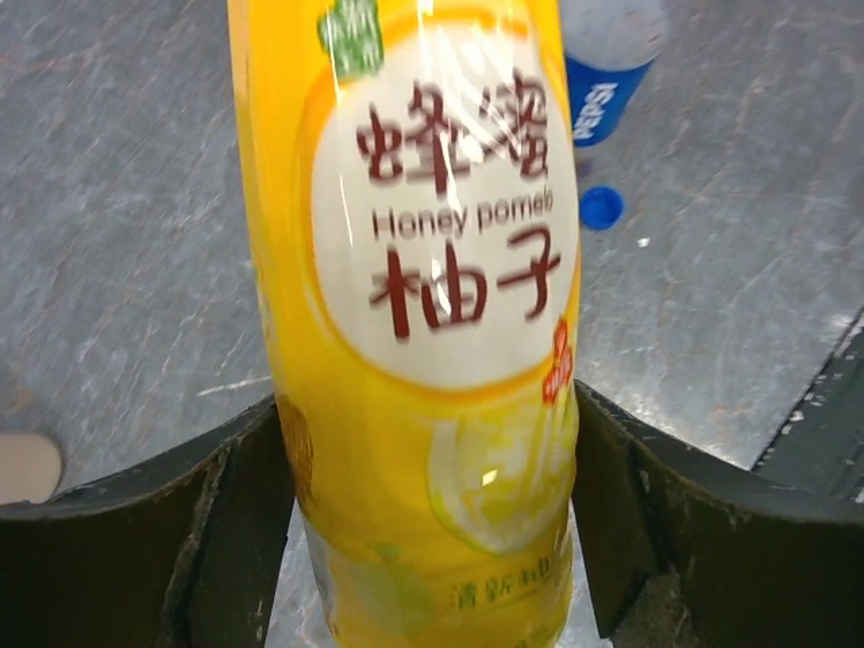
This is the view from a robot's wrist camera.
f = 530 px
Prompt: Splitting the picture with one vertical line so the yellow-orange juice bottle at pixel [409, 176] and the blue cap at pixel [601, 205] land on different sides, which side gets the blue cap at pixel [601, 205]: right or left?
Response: right

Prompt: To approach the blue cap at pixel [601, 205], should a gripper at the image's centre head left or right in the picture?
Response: right

